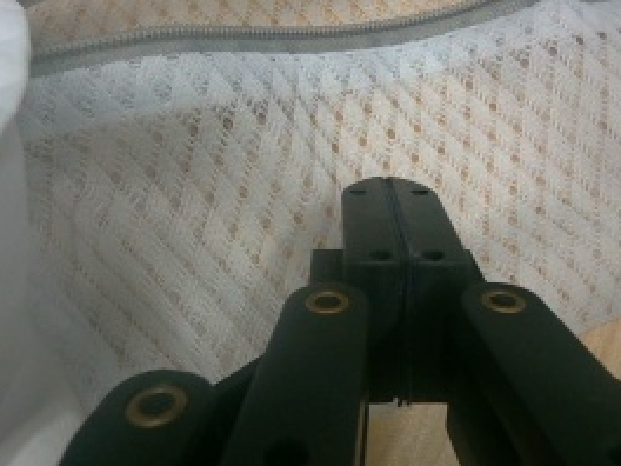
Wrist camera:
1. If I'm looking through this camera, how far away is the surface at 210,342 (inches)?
4.1 in
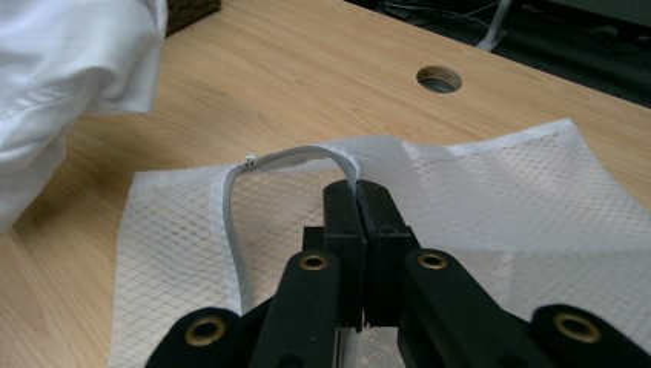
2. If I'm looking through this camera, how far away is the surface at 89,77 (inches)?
6.8 in
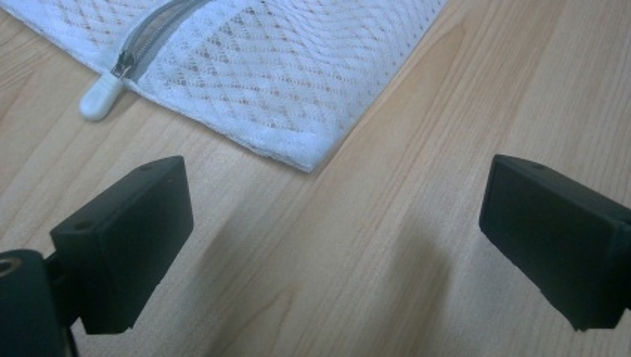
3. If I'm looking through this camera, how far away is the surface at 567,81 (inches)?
5.7 in
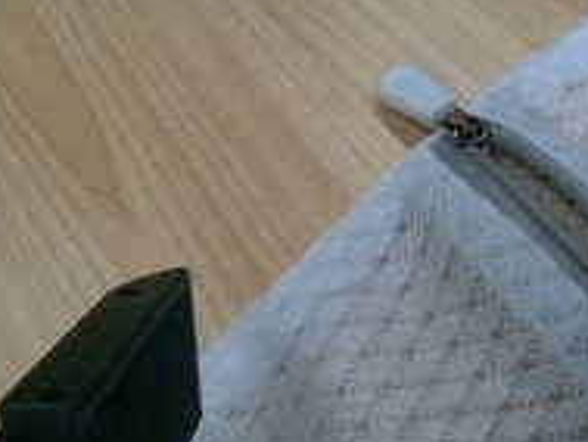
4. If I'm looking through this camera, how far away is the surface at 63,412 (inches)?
2.5 in
